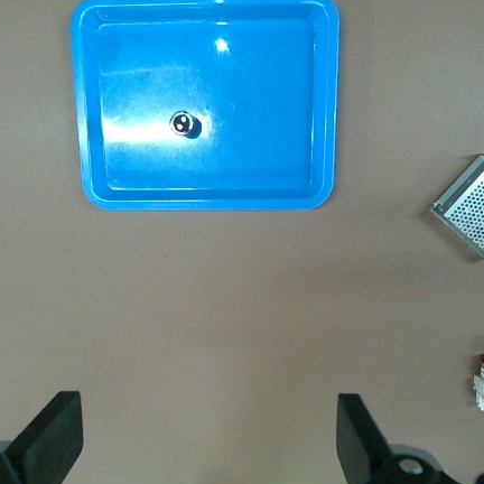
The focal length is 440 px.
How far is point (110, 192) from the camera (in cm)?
59.4
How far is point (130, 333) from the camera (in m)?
0.650
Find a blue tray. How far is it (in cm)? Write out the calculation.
Position in the image: (206, 91)
Edge pixels: (76, 100), (335, 100)
Apparent size = 335 - 76 = 259 px
Actual size ≈ 33.0 cm
Distance from the camera = focal length · actual size / apparent size = 440 · 33.0 / 259 = 56.1 cm
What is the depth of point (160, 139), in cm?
58.8
